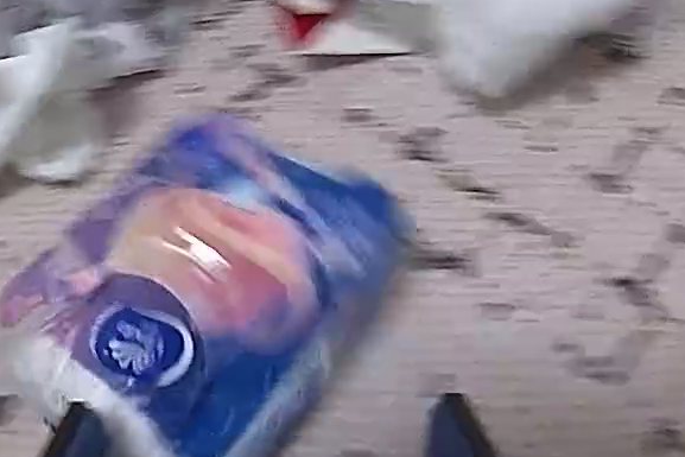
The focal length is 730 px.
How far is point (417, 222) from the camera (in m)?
0.157
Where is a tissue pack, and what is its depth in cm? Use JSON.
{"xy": [195, 308], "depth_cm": 12.7}
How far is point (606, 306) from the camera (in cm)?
13.8
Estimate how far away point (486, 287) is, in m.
0.145
